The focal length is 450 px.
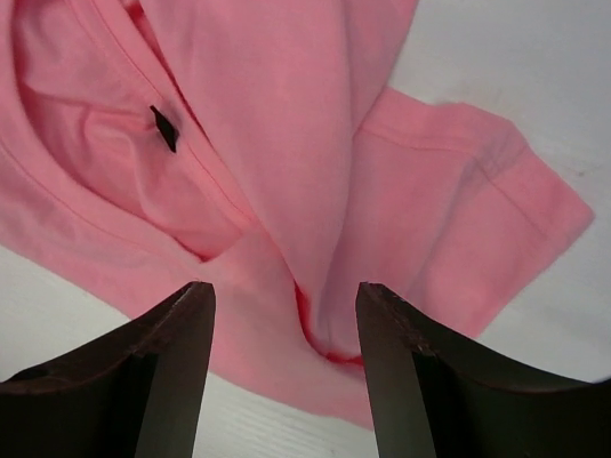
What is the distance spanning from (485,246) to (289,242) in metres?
0.115

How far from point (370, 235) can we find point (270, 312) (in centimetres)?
6.5

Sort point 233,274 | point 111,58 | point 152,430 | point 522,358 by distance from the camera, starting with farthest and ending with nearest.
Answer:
point 522,358 → point 111,58 → point 233,274 → point 152,430

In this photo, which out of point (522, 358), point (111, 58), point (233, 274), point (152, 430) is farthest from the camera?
point (522, 358)

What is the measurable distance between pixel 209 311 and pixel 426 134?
132 millimetres

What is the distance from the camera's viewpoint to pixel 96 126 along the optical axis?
21.6cm

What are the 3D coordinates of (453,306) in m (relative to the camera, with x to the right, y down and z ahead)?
(0.079, 0.041, 0.242)

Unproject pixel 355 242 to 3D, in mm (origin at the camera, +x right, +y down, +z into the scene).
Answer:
(23, 6, 213)

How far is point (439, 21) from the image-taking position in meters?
0.210

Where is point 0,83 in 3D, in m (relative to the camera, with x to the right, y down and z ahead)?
(-0.138, -0.066, 0.196)

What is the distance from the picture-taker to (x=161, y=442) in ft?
0.300

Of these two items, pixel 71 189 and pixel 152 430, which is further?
pixel 71 189

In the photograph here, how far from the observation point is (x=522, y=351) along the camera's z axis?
248 millimetres

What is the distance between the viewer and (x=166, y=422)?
0.095 metres

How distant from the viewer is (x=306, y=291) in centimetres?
17.3

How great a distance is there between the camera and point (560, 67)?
0.213 m

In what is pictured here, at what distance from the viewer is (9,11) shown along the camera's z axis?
187mm

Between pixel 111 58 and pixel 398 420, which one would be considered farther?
pixel 111 58

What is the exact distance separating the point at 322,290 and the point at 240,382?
109 millimetres

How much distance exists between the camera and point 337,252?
0.205m

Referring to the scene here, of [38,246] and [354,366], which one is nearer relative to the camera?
[354,366]

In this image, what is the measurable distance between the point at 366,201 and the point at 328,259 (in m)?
0.057

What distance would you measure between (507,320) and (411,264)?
0.255 feet
